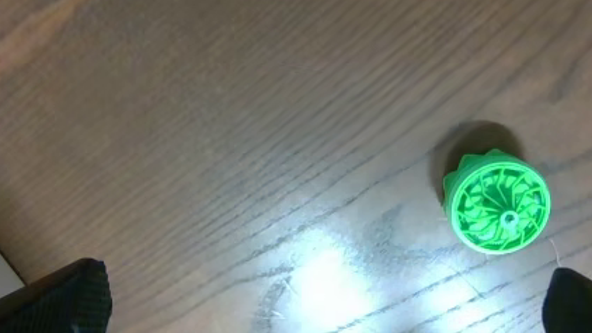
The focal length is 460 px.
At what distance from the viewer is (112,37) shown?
0.783ft

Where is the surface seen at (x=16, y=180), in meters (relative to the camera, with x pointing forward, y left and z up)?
(0.268, 0.159, -0.008)

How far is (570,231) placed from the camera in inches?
9.95

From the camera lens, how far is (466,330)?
0.277 m

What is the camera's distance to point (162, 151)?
256 mm

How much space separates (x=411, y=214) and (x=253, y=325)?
11.8 centimetres

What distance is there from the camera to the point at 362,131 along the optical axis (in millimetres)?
244

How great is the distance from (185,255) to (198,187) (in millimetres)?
43

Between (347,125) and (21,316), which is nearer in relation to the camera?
(21,316)

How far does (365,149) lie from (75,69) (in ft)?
0.530

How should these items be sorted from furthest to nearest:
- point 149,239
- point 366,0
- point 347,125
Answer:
point 149,239 > point 347,125 > point 366,0

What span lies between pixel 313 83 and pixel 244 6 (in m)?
0.053

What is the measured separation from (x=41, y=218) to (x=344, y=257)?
7.00 inches

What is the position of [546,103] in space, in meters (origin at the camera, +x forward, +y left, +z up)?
(0.232, -0.133, 0.033)

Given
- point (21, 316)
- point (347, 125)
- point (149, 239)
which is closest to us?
point (21, 316)

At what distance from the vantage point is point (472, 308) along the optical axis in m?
0.272

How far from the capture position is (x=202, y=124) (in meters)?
0.250

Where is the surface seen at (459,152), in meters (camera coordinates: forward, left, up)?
(0.244, -0.089, 0.008)

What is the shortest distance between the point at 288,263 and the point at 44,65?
0.567 ft

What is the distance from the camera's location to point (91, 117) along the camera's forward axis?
0.253m

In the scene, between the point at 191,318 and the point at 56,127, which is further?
the point at 191,318

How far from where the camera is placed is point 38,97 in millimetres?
252

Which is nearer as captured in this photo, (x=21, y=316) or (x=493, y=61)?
(x=21, y=316)
